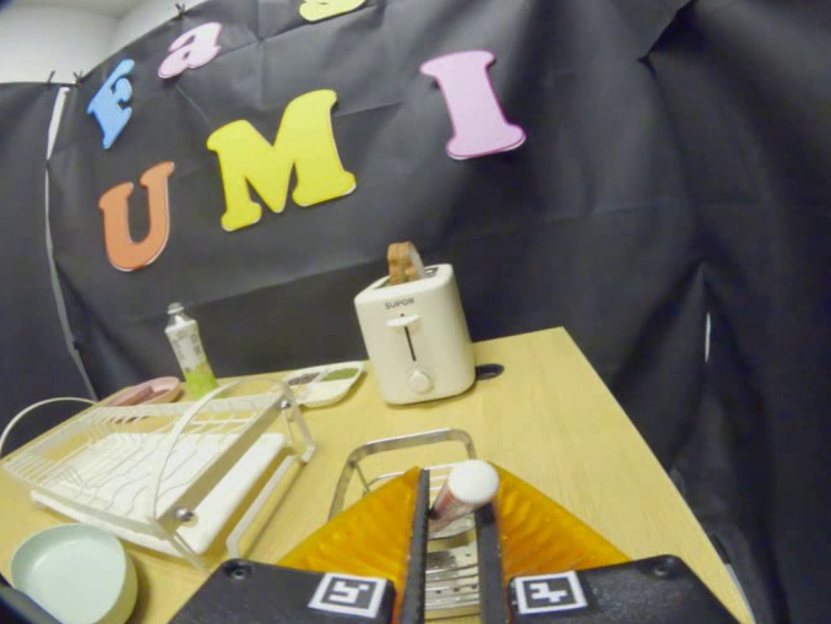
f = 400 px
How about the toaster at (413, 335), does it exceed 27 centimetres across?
nope
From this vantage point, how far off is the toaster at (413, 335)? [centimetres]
45.9 centimetres
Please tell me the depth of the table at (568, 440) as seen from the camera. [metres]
0.326 metres
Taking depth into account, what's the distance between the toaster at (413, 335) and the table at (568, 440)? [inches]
8.8 inches
